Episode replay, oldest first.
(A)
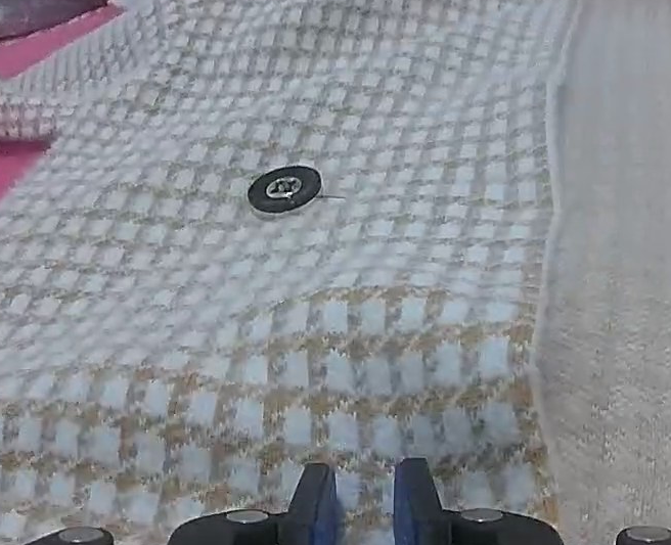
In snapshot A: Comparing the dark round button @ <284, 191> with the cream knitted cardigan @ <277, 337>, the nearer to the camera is the cream knitted cardigan.
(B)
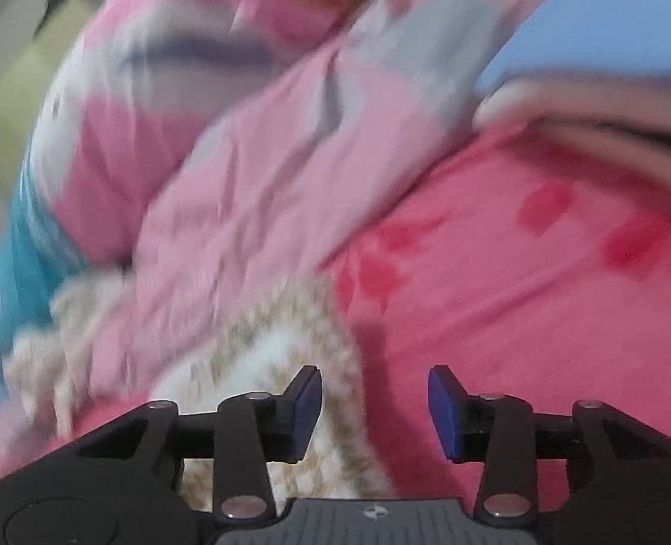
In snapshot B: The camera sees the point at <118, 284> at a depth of 0.711 m.
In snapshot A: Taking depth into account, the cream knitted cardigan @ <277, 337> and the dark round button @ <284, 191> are 0.093 m apart.
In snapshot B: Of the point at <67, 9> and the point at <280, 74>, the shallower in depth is the point at <280, 74>.
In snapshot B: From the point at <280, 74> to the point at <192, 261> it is 0.283 m.
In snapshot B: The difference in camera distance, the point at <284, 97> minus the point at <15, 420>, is -0.196 m.
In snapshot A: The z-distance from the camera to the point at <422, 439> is 0.157 m.
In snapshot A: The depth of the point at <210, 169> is 0.309 m.
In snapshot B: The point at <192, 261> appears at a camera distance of 0.523 m.
